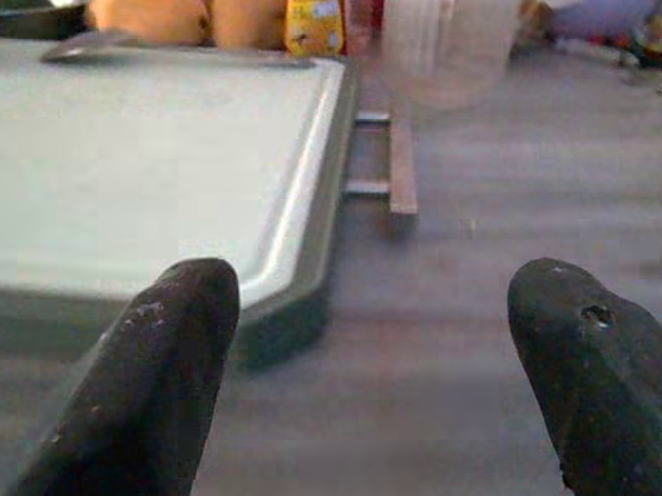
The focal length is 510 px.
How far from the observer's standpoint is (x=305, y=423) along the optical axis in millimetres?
152

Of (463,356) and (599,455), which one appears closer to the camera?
(599,455)

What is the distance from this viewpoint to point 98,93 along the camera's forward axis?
30.6cm

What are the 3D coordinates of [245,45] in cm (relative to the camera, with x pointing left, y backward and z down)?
(6.7, -40.7, -16.0)

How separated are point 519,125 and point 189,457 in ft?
1.06

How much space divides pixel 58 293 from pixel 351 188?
142 millimetres

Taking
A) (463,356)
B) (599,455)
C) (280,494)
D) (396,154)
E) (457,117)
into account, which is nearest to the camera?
(599,455)

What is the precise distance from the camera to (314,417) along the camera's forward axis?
0.15 m

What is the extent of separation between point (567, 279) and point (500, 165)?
0.22 meters

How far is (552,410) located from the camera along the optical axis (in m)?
0.08

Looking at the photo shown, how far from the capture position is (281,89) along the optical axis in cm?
32.8

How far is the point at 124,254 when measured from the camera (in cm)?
17.9

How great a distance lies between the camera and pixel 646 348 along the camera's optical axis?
2.53 inches

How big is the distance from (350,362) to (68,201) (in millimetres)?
131

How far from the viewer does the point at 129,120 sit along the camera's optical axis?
274 millimetres

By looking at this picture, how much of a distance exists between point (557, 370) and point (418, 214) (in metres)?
0.17

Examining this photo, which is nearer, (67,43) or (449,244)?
(449,244)

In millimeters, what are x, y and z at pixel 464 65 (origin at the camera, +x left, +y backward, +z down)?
(-98, -371, -133)

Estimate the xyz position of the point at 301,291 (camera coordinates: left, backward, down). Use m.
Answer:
(0.010, -0.173, 0.015)

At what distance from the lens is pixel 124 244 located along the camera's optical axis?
184mm

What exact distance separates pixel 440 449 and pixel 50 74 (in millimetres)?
323

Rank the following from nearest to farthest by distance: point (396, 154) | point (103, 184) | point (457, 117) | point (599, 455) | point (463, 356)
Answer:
point (599, 455) < point (463, 356) < point (103, 184) < point (396, 154) < point (457, 117)

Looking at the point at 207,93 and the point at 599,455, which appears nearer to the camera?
the point at 599,455
